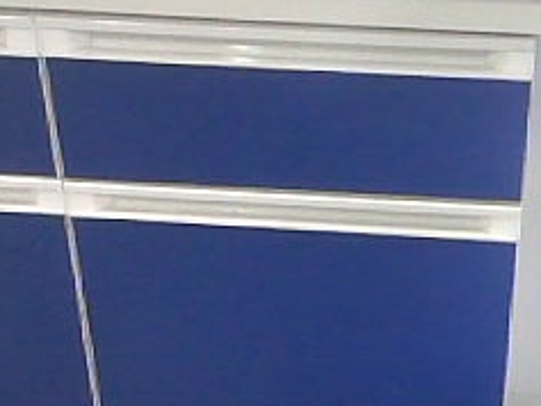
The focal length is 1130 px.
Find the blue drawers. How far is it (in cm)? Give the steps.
Location: (272, 126)
Edges: (60, 119), (522, 142)
Apparent span = √((522 − 60)² + (142 − 119)²) = 463 px
True span ≈ 37.9 cm
Distance = focal length × true span ÷ apparent span = 1130 × 37.9 ÷ 463 = 92.5 cm
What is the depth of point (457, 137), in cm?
90.7
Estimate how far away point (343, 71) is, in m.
0.887
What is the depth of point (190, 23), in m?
0.877
